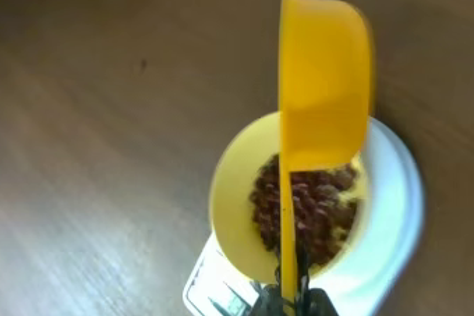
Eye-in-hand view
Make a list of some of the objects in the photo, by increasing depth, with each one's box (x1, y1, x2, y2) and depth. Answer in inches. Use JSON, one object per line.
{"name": "brown beans", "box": [250, 155, 358, 264], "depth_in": 12.9}
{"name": "yellow bowl", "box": [209, 113, 369, 284], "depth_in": 13.5}

